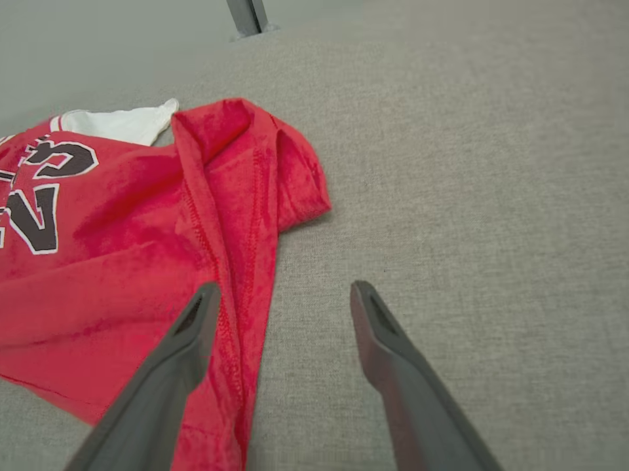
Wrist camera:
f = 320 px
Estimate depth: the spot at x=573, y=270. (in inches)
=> The spot at x=573, y=270 sits about 5.5 in away.
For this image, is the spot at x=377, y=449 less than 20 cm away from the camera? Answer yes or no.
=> yes
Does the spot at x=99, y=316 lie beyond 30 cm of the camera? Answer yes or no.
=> no
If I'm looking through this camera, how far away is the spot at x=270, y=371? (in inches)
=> Close to 5.5 in.
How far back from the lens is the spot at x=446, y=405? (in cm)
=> The depth is 6.5 cm.
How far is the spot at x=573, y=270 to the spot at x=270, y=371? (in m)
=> Somewhere around 0.134 m.
